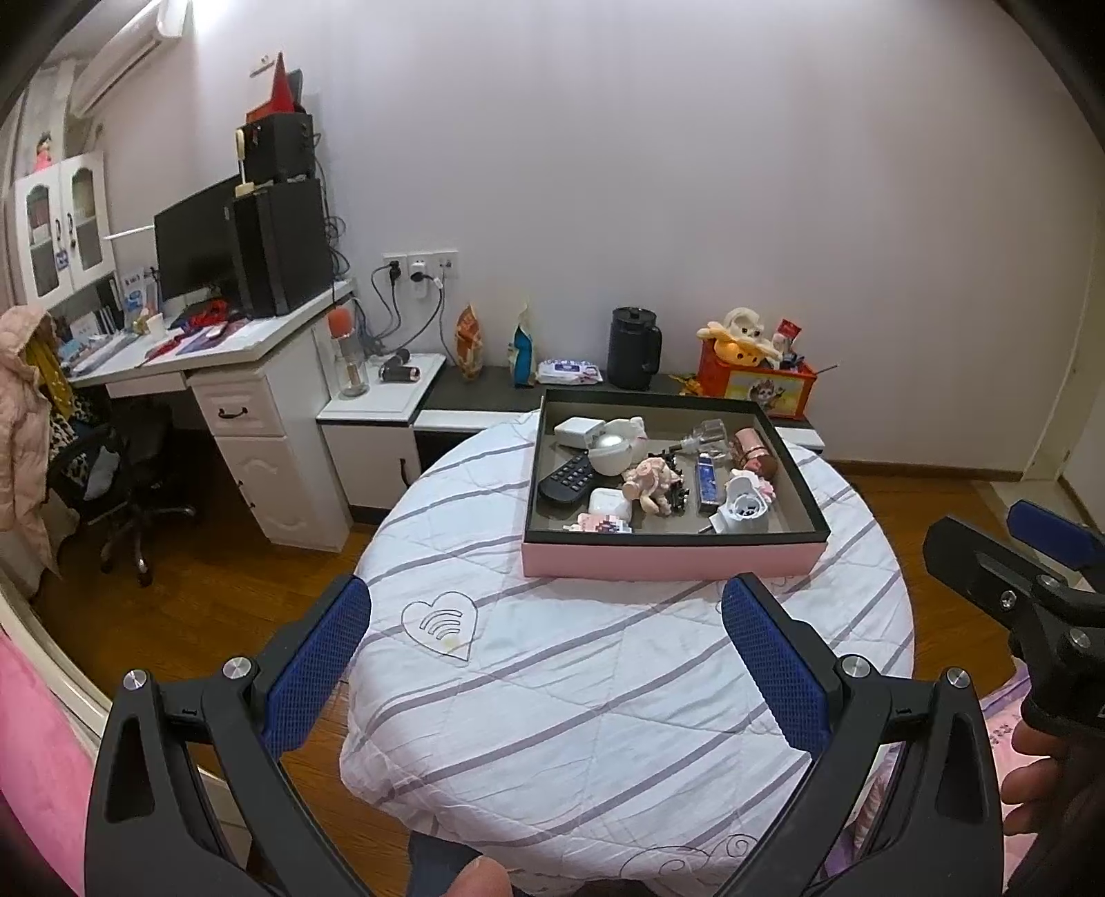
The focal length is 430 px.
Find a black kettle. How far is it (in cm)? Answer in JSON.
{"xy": [631, 348], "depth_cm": 115.8}
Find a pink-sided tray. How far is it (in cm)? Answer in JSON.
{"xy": [669, 560], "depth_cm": 34.0}
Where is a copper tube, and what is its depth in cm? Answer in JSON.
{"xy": [751, 448], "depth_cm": 43.8}
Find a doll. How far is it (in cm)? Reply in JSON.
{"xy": [648, 479], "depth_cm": 38.6}
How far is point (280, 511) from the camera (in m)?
1.134
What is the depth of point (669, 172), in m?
0.974
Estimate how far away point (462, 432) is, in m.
1.104
